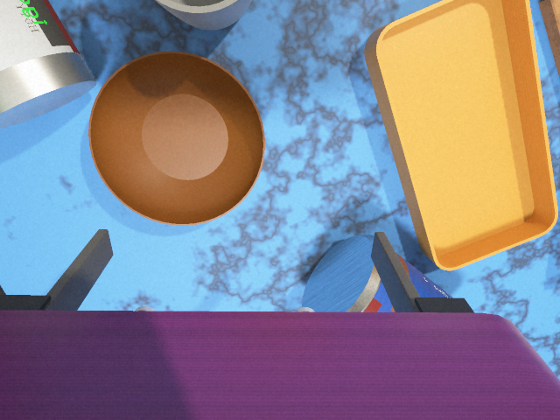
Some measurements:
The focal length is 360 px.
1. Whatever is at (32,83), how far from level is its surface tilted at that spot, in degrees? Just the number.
28
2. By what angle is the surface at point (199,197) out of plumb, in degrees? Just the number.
46
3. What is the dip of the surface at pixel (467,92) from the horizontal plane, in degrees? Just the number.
0
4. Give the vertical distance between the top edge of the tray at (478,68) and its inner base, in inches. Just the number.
0.7
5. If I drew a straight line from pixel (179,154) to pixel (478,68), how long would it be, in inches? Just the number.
7.9
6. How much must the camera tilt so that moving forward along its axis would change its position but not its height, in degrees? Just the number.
70
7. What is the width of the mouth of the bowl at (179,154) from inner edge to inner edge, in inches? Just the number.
3.8
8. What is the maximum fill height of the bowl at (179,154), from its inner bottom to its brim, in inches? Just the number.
1.0
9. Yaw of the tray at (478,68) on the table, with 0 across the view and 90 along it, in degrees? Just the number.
68
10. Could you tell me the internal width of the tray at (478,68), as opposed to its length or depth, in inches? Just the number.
3.4
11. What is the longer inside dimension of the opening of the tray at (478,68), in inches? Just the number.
6.5
